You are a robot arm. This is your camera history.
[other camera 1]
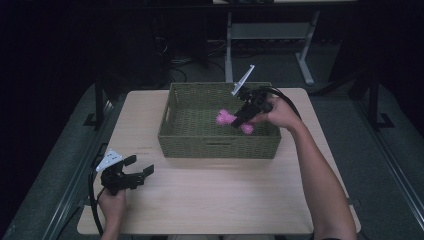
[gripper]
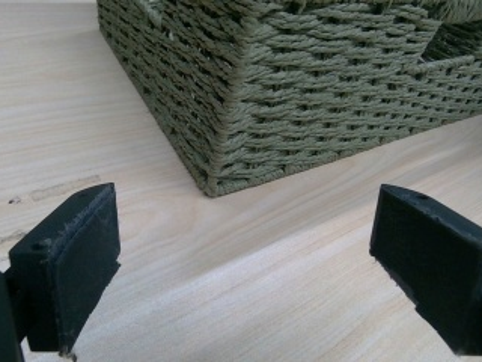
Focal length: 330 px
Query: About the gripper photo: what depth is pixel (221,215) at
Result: 204 millimeters
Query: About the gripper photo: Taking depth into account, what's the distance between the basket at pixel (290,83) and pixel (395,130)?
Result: 151 millimeters
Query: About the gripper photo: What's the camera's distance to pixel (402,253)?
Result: 91 millimeters
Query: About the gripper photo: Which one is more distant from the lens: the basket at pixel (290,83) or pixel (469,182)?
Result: pixel (469,182)
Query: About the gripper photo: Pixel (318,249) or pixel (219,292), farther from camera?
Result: pixel (318,249)
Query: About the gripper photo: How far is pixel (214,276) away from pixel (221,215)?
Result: 42 millimeters
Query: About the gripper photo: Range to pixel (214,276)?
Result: 174 millimeters
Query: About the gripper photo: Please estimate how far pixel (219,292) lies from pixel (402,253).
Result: 103 millimeters
